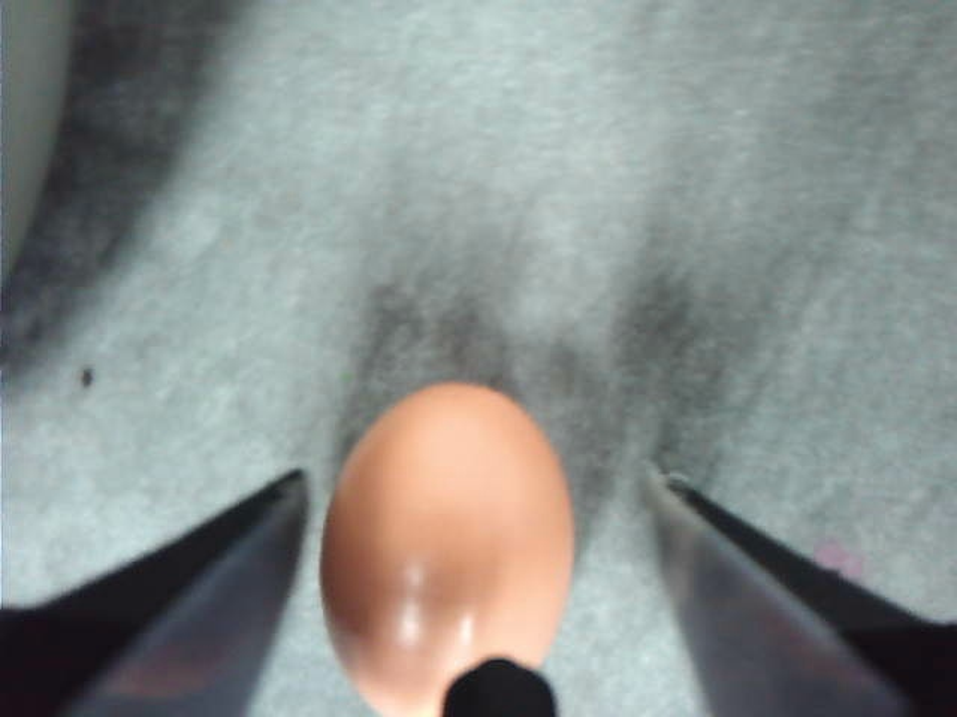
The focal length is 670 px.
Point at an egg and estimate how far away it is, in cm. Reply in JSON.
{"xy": [444, 538], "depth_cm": 10.3}
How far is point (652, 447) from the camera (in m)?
0.135
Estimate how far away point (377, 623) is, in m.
0.105
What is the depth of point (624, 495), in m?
0.136
